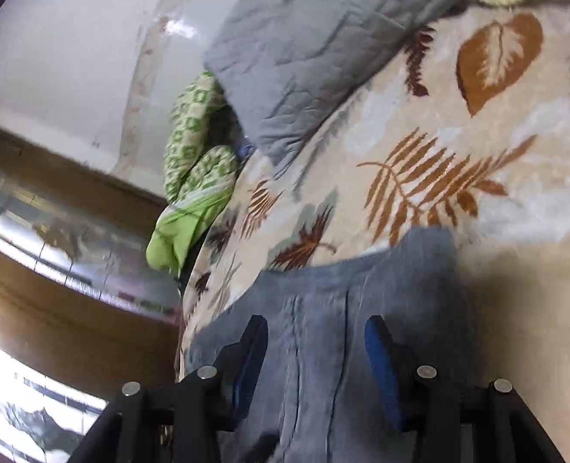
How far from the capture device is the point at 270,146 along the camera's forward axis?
19.09 inches

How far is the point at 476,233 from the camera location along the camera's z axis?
0.125 metres

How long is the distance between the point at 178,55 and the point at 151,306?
40.37 inches

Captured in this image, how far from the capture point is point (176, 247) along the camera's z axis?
0.742 meters

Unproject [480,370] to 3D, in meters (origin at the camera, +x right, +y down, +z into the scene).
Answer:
(0.100, 0.071, 0.095)

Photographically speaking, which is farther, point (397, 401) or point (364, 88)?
point (364, 88)

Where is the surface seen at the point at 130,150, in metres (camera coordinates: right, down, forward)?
(-0.791, -0.420, 1.141)

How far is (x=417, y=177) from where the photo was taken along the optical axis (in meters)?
0.208

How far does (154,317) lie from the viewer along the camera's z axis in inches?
41.02

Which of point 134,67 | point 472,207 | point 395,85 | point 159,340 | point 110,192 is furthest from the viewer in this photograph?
point 110,192

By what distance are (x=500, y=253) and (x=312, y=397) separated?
0.170m

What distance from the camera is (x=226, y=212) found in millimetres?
695

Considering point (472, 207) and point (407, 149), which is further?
point (407, 149)

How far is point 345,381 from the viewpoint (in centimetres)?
15.9

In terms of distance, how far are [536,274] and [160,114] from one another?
3.986 feet

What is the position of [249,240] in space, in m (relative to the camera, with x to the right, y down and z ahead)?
(-0.066, 0.017, 0.496)

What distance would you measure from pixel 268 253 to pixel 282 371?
0.209m

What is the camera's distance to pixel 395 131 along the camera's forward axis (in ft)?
0.845

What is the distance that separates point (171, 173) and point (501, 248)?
0.739 metres

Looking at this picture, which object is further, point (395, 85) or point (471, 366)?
point (395, 85)

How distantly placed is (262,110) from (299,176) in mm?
138

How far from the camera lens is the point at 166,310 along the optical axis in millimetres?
1087

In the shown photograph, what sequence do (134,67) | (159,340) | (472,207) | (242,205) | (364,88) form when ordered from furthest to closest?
(159,340) → (134,67) → (242,205) → (364,88) → (472,207)
